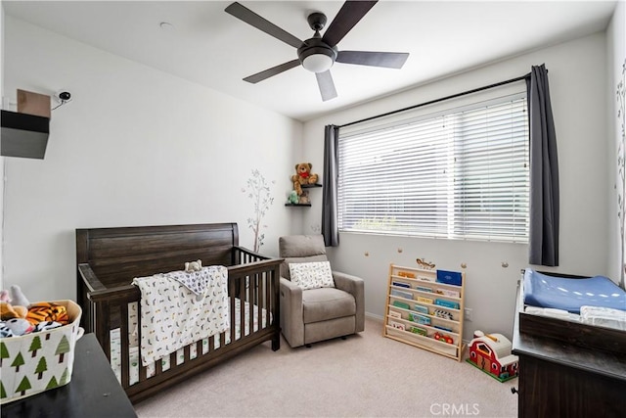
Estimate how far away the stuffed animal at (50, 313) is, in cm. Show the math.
Opposite edges: (26, 317), (69, 317)
Real size ~ 11.5 cm
Size in pixels = 69 - 26 = 43 px
Focal length ~ 280 px
Depth = focal length * real size / size in pixels = 280 * 11.5 / 43 = 74.9 cm
